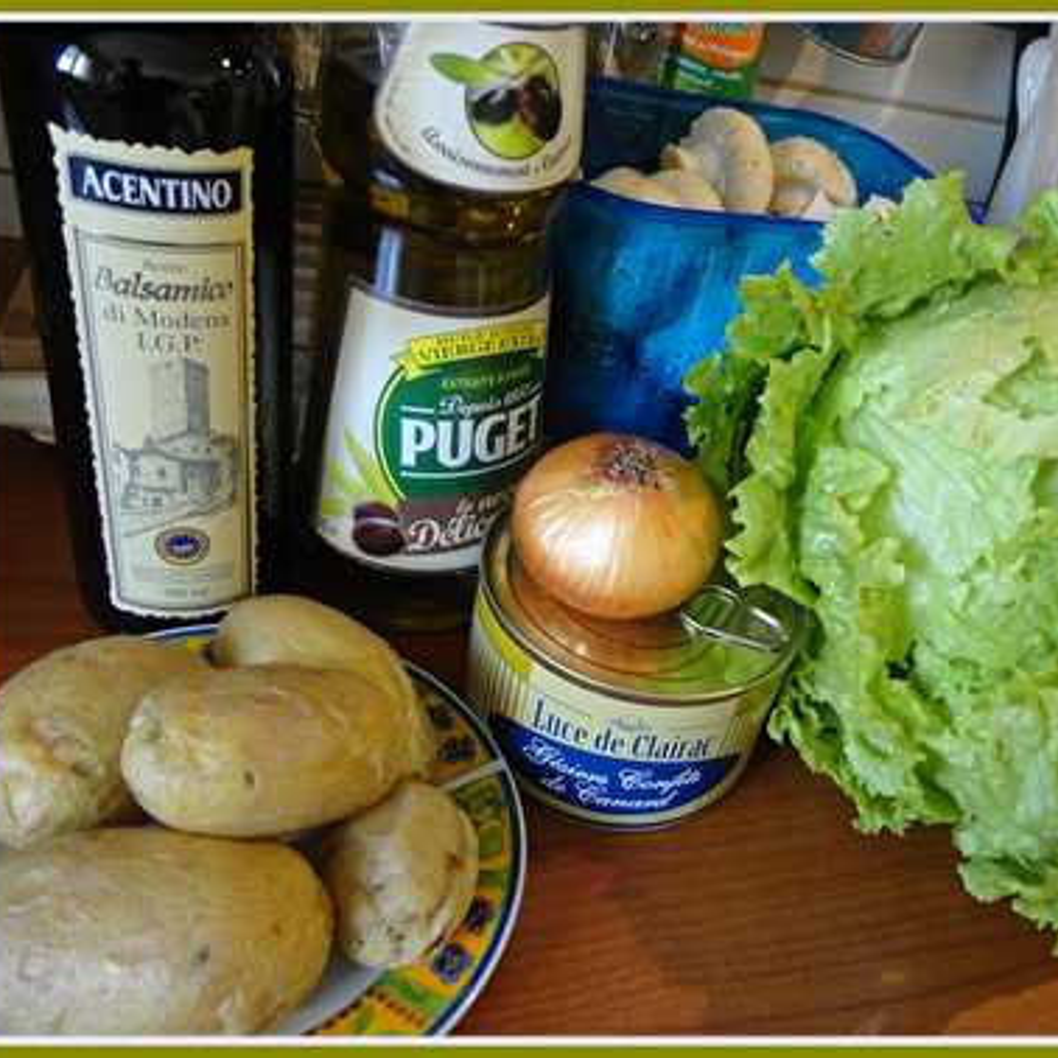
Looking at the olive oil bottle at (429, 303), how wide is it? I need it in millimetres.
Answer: 71
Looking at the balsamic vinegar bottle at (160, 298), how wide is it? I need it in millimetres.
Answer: 73
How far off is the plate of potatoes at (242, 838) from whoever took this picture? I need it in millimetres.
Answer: 466
